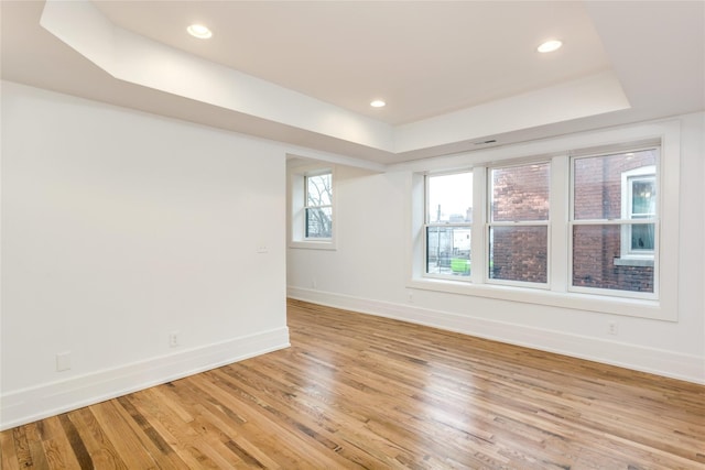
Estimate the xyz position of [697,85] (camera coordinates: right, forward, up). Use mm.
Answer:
(2438, 2562, 1058)

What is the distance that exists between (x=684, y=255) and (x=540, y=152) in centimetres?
161

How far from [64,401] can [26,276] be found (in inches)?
36.9

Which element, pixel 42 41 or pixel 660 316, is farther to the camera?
pixel 660 316

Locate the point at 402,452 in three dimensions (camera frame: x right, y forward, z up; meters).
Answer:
(0.29, 2.13, -1.28)

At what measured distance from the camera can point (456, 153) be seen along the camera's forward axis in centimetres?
470

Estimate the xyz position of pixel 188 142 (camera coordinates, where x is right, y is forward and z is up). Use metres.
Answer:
(-1.51, 3.35, 0.85)

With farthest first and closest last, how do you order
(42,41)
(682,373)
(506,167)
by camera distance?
1. (506,167)
2. (682,373)
3. (42,41)

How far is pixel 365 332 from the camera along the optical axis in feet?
15.2

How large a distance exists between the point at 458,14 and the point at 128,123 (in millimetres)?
2638

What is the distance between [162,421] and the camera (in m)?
2.49

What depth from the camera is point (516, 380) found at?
316cm

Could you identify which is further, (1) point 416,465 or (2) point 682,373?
(2) point 682,373

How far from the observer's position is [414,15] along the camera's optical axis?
2264mm

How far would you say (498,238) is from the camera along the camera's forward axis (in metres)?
4.59

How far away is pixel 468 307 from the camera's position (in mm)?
4633

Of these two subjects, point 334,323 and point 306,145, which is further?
point 334,323

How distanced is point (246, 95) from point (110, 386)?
261 cm

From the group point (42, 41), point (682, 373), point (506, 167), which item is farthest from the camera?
point (506, 167)

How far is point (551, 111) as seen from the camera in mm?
3402

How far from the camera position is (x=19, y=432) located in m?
2.35

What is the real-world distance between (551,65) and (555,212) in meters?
1.70

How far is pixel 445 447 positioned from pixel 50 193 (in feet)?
10.5
